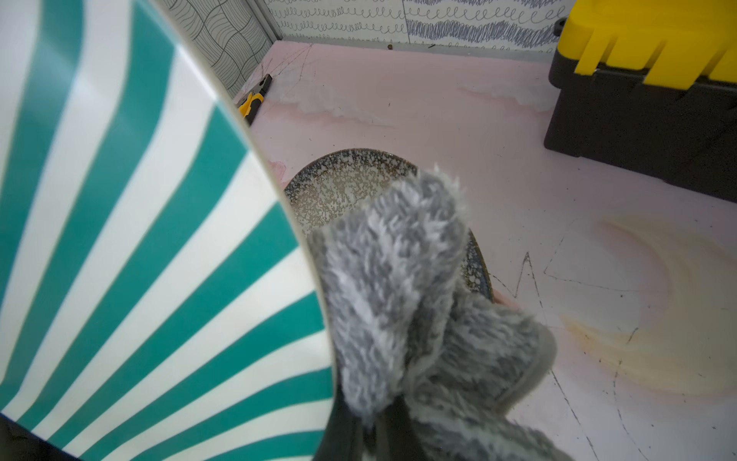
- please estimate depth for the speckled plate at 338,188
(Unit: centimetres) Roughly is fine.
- around 31 centimetres
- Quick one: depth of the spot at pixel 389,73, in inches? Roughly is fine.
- around 18 inches
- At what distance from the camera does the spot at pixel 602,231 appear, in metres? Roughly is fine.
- around 0.27 metres
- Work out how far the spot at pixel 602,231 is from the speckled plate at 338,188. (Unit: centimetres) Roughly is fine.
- around 29 centimetres
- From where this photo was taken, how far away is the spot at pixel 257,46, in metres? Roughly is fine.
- around 0.67 metres
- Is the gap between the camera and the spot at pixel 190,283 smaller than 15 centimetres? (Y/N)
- Y
